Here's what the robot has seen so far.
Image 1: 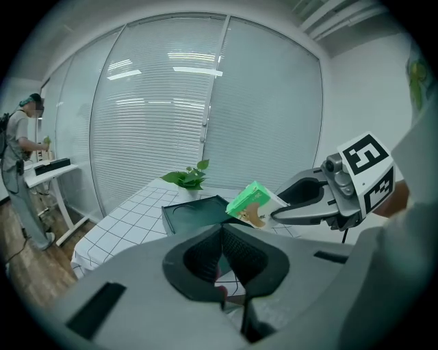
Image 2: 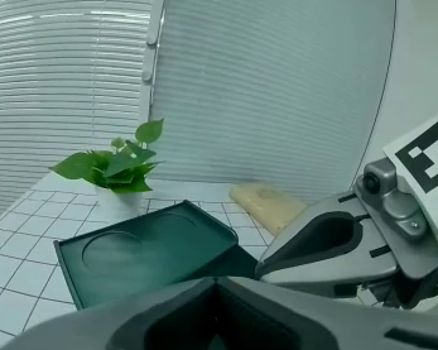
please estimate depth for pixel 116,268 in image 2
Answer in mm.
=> I'd say 205 millimetres.
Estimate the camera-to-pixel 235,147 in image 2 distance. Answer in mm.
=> 699 millimetres or so.
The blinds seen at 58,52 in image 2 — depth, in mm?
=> Close to 429 millimetres.
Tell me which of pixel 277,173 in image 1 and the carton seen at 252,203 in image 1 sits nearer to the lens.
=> The carton seen at 252,203 in image 1 is closer to the camera.
